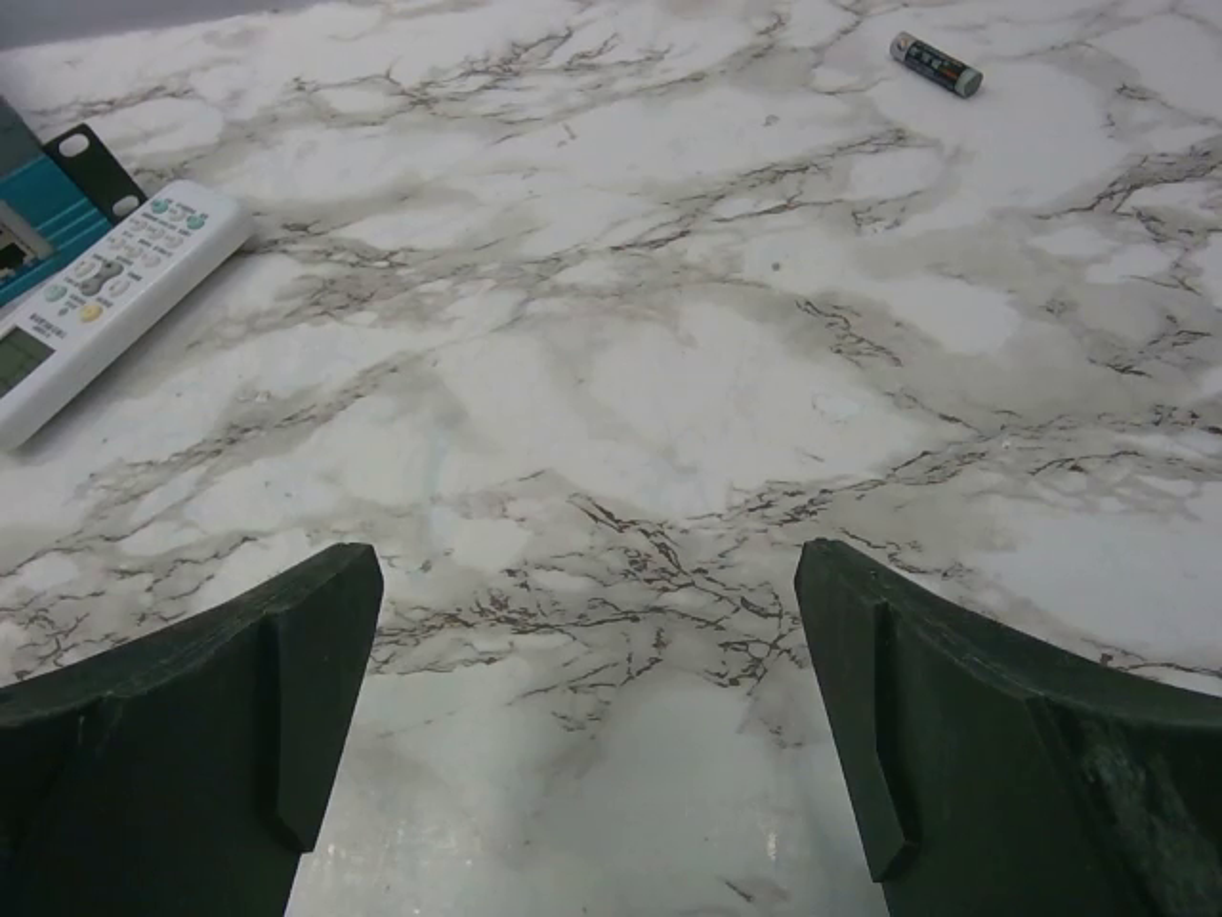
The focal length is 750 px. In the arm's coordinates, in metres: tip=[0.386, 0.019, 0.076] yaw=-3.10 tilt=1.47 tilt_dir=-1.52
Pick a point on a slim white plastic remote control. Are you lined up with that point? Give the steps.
Slim white plastic remote control: at (65, 333)
Where the gripper would land if it went straight down: (630, 667)
Offset right in the image ≈ -0.206 m
Offset up in the image ≈ 0.131 m
Image right, in the arm's axes = (cos(yaw), sin(yaw)) = (cos(-3.10), sin(-3.10)) = (-0.999, -0.042)
Image up, in the arm's axes = (-sin(yaw), cos(yaw)) = (0.042, -0.999)
Move = offset right * image right + offset up * image up = -0.206 * (-0.999, -0.042) + 0.131 * (0.042, -0.999) = (0.211, -0.122) m
New position = tip + move = (0.386, 0.019) + (0.211, -0.122) = (0.597, -0.103) m
Distance to move = sqrt(0.211^2 + (-0.122)^2) = 0.244 m
Lined up (within 0.02 m)? 0.244 >= 0.02, so no
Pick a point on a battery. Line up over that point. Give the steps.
Battery: at (951, 75)
Where the gripper would land if it went straight down: (630, 667)
Offset right in the image ≈ 0.139 m
Offset up in the image ≈ 0.229 m
Image right, in the arm's axes = (cos(yaw), sin(yaw)) = (cos(-3.10), sin(-3.10)) = (-0.999, -0.042)
Image up, in the arm's axes = (-sin(yaw), cos(yaw)) = (0.042, -0.999)
Move = offset right * image right + offset up * image up = 0.139 * (-0.999, -0.042) + 0.229 * (0.042, -0.999) = (-0.129, -0.235) m
New position = tip + move = (0.386, 0.019) + (-0.129, -0.235) = (0.257, -0.216) m
Distance to move = sqrt((-0.129)^2 + (-0.235)^2) = 0.268 m
Already lined up (within 0.02 m)? 0.268 >= 0.02, so no
